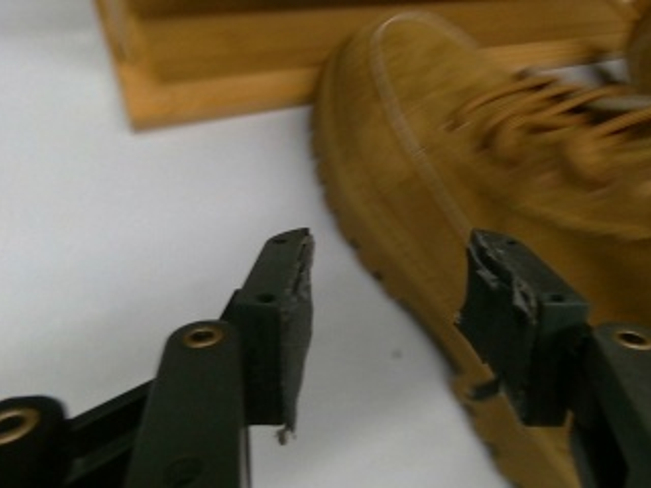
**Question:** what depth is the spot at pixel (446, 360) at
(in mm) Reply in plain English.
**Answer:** The camera is separated from the spot at pixel (446, 360) by 216 millimetres.

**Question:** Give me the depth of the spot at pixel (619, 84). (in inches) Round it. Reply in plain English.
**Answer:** The spot at pixel (619, 84) is at a depth of 14 inches.

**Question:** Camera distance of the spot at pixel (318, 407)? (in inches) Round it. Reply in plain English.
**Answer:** The camera is separated from the spot at pixel (318, 407) by 8 inches.

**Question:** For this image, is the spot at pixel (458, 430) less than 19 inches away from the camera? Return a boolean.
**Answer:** true

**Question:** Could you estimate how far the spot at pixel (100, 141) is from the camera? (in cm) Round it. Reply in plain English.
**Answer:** The camera sees the spot at pixel (100, 141) at a depth of 23 centimetres.

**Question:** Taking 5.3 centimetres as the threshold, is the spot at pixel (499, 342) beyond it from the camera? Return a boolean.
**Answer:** true

